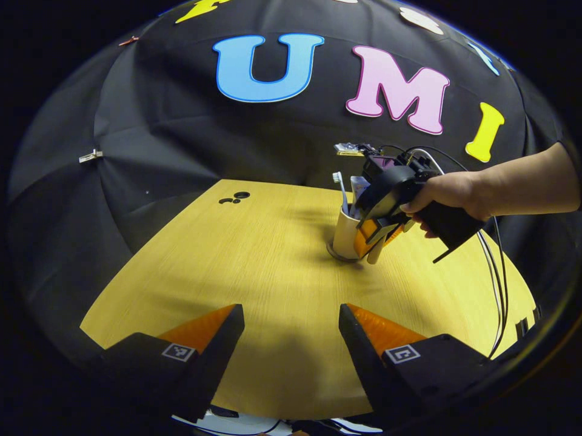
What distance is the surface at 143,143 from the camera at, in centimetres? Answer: It's roughly 47.6 centimetres from the lens.
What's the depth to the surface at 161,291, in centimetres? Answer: Roughly 26.1 centimetres from the viewpoint.
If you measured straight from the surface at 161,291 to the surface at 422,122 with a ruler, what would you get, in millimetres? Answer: I'd say 837 millimetres.
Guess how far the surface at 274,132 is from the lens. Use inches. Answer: 21.5 inches or so.
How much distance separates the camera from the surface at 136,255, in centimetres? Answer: Close to 31.8 centimetres.
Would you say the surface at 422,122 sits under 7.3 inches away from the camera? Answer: No.
